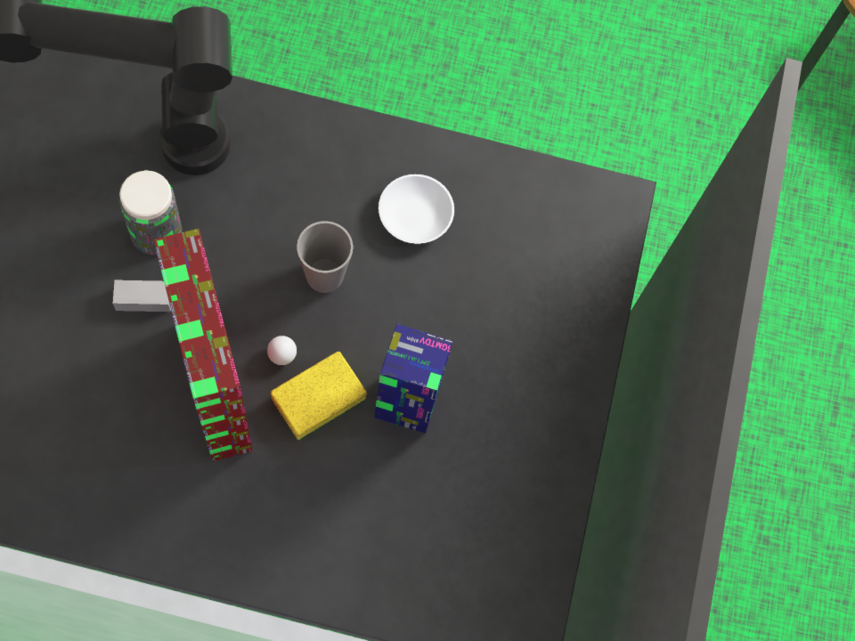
- How far away does the jar near x=149, y=209 sit from the point where this was shot in feet?
= 6
- What's the z-distance of the box near x=204, y=344 from the camera in feet?
= 5
- Distance from camera to the bowl near x=416, y=208: does it exceed 20ft?
= no
- how far is it the jar near x=149, y=209 to the box near x=204, y=344
I need it in feet.
= 1
- depth check: the point at x=240, y=62 beyond the point at x=415, y=410?
= yes
- Roughly how far is the bowl near x=416, y=208 from the point at x=782, y=1 in the actual scene in feet?
= 5
